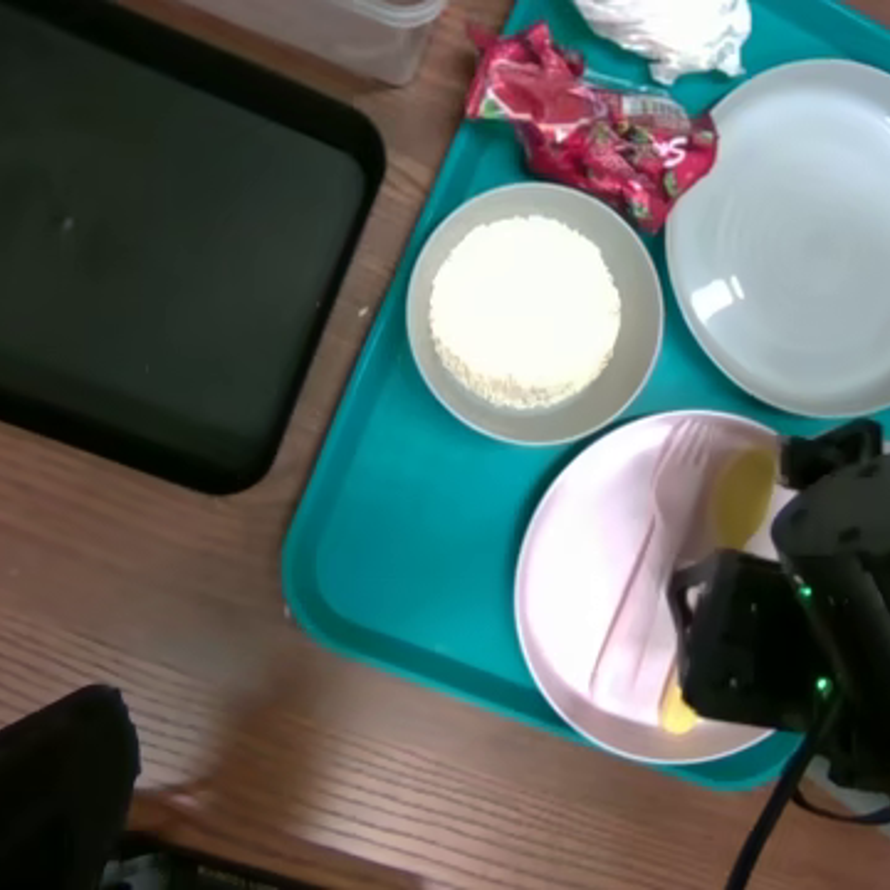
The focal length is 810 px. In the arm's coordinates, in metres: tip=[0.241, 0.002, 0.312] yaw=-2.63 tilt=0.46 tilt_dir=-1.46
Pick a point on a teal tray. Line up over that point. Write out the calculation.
Teal tray: at (423, 493)
Where the gripper would land: (396, 488)
Error right in the image ≈ 0.013 m
Error up in the image ≈ -0.003 m
Image right, in the arm's axes = (cos(yaw), sin(yaw)) = (cos(-2.63), sin(-2.63)) = (-0.872, -0.490)
Image up, in the arm's axes = (-sin(yaw), cos(yaw)) = (0.490, -0.872)
Move = error right × image right + error up × image up = 0.013 × (-0.872, -0.490) + (-0.003) × (0.490, -0.872) = (-0.013, -0.004) m
Goal = tip + move = (0.241, 0.002) + (-0.013, -0.004) = (0.228, -0.002) m
Distance to move = √((-0.013)² + (-0.004)²) = 0.014 m
Lined up to begin with (within 0.02 m)? 0.014 < 0.02, so yes
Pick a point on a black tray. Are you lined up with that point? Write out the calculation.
Black tray: at (50, 201)
Where the gripper would land: (396, 488)
Error right in the image ≈ -0.162 m
Error up in the image ≈ 0.136 m
Image right, in the arm's axes = (cos(yaw), sin(yaw)) = (cos(-2.63), sin(-2.63)) = (-0.872, -0.490)
Image up, in the arm's axes = (-sin(yaw), cos(yaw)) = (0.490, -0.872)
Move = error right × image right + error up × image up = -0.162 × (-0.872, -0.490) + 0.136 × (0.490, -0.872) = (0.208, -0.039) m
Goal = tip + move = (0.241, 0.002) + (0.208, -0.039) = (0.449, -0.037) m
Distance to move = √(0.208² + (-0.039)²) = 0.212 m
Lined up (within 0.02 m)? 0.212 ≥ 0.02, so no
